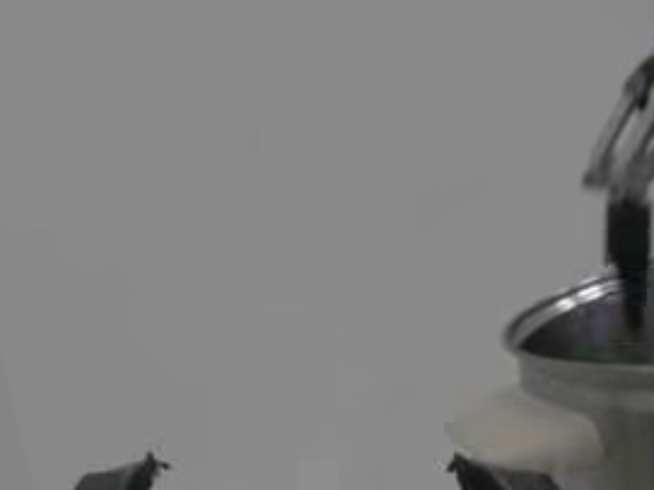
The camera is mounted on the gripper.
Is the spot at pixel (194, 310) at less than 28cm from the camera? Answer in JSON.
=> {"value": false}
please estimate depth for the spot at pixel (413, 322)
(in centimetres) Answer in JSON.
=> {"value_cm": 71.5}
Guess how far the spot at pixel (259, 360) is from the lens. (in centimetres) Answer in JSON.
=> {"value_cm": 70.2}
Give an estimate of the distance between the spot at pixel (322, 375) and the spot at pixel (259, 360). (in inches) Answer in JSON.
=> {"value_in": 2.3}
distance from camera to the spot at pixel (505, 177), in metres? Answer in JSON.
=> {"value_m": 0.725}
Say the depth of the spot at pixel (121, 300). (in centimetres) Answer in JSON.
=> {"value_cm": 69.1}
